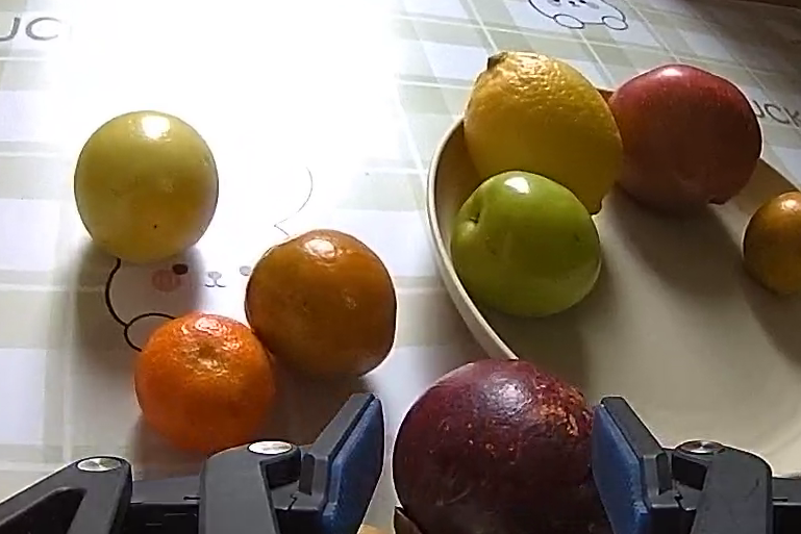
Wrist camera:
Is the sign of range_to(the yellow fruit located at <536, 116>) minus range_to(the small orange located at <200, 370>) positive or negative? Positive
If something were placed exactly halfway between the red apple located at <686, 125> and the small orange located at <200, 370>, would it appear to the right of the red apple located at <686, 125>? No
Suppose the small orange located at <200, 370> and the red apple located at <686, 125> swapped spots. In the image, which side of the small orange located at <200, 370> would the red apple located at <686, 125> then be on: right or left? Left
If this photo were placed immediately to the left of another photo, would the yellow fruit located at <536, 116> be closer to the join than to this photo's outer edge? Yes
